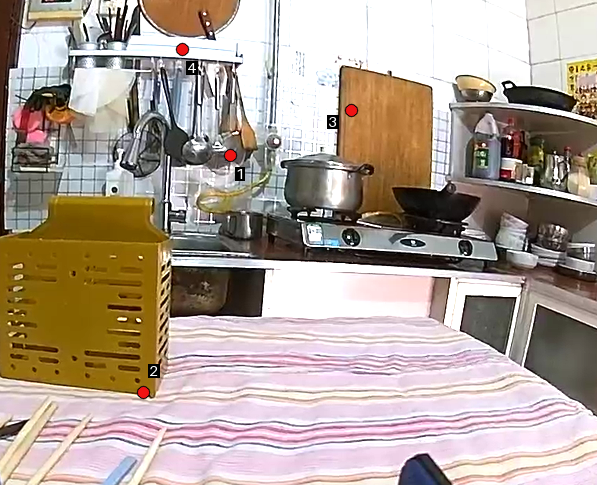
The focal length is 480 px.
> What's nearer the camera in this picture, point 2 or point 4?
Weighing point 2 against point 4 for camera distance, the nearer is point 2.
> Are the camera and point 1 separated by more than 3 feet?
yes
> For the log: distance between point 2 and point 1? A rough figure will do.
From point 2 to point 1 it is 4 feet.
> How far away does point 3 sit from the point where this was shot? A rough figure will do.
Point 3 appears at a camera distance of 6 feet.
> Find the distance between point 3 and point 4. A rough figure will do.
Going straight from point 3 to point 4 covers 2 feet.
